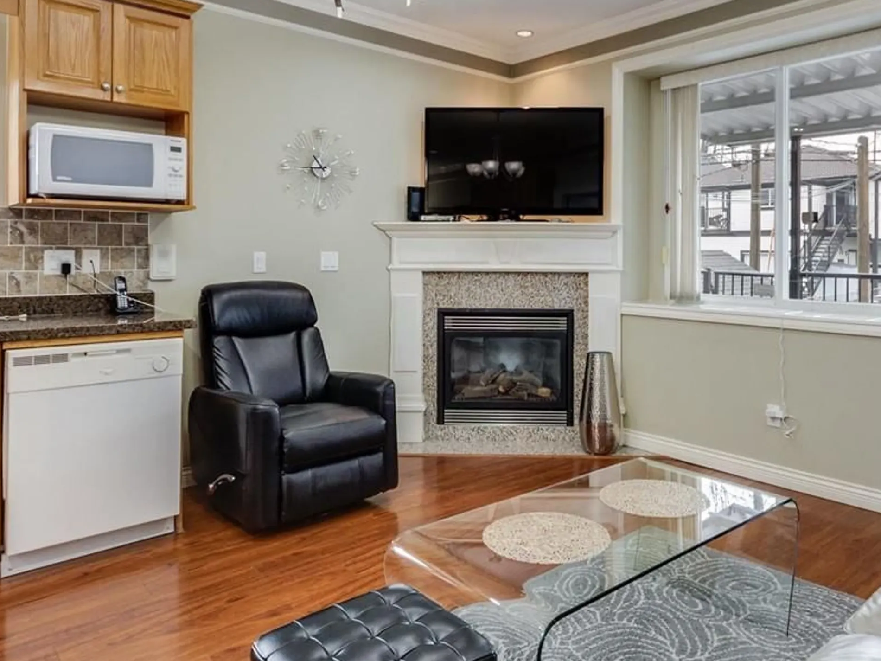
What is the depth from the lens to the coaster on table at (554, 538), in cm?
200.8
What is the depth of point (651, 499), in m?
2.31
